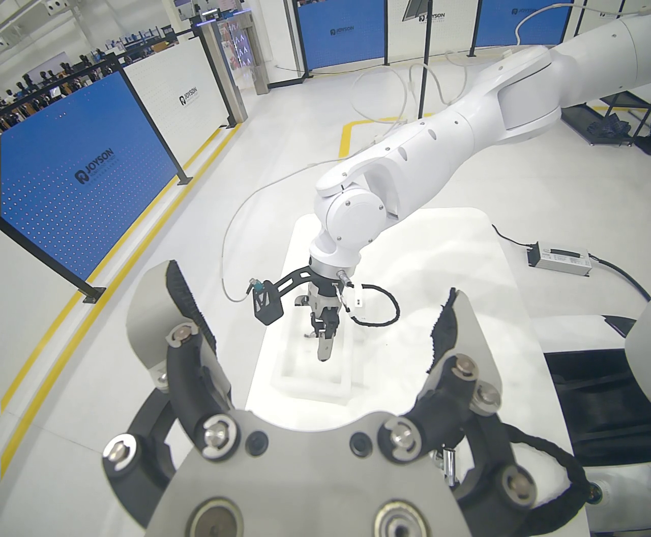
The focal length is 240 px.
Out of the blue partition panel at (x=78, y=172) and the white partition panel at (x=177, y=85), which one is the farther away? white partition panel
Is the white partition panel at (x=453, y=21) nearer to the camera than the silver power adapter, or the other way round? silver power adapter
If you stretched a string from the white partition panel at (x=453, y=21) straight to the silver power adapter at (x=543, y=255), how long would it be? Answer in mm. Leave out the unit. 4662
